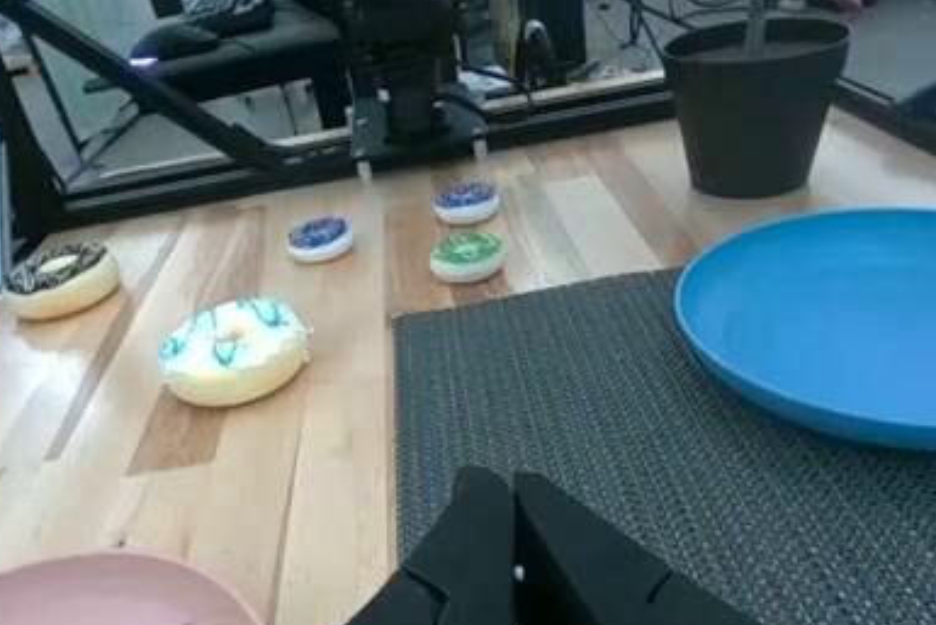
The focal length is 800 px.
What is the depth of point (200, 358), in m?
0.427
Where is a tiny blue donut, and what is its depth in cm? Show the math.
Pixel: (324, 237)
Endpoints: (290, 239), (351, 239)
Span in pixels = 351 - 290 = 61 px
Actual span ≈ 4.6 cm
Depth = focal length * actual span / span in pixels = 800 * 4.6 / 61 = 60.3 cm
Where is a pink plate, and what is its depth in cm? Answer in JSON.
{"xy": [120, 611], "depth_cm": 30.1}
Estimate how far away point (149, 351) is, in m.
0.510
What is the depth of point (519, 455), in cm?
36.0
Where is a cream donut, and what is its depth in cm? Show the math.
Pixel: (232, 351)
Endpoints: (165, 373), (304, 331)
Span in pixels = sqrt((304 - 165)^2 + (373 - 331)^2) = 145 px
Actual span ≈ 7.8 cm
Depth = focal length * actual span / span in pixels = 800 * 7.8 / 145 = 43.0 cm
